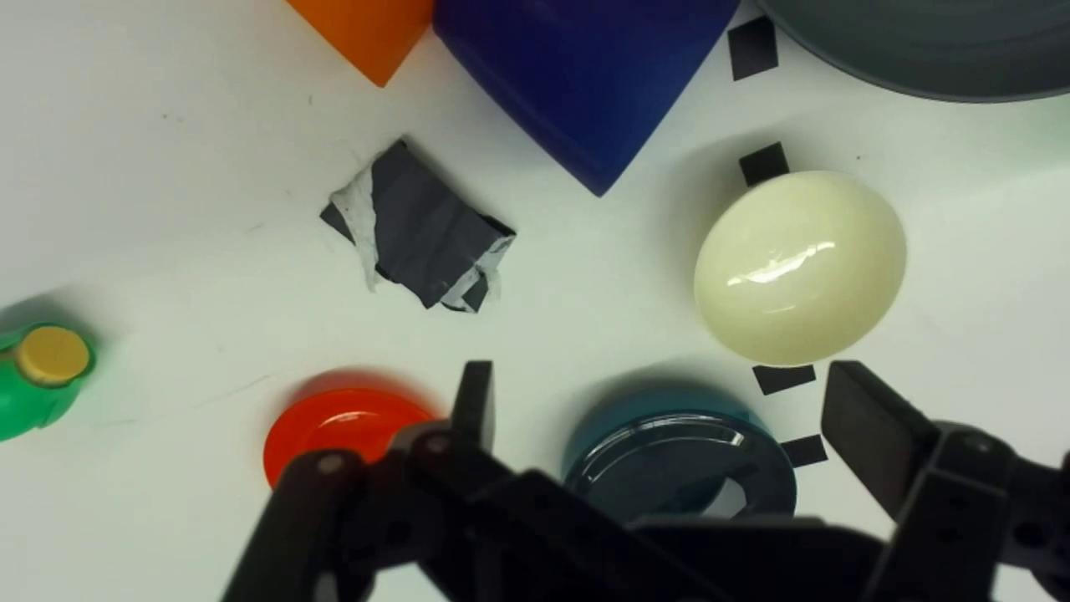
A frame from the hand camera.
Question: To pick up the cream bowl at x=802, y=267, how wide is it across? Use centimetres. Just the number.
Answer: 8.2

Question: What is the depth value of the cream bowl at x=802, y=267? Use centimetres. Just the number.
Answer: 25.8

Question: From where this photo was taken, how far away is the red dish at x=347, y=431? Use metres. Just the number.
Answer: 0.298

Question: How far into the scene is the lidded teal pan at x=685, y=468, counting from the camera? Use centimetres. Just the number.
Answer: 28.7

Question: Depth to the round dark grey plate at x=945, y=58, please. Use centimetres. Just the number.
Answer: 22.3

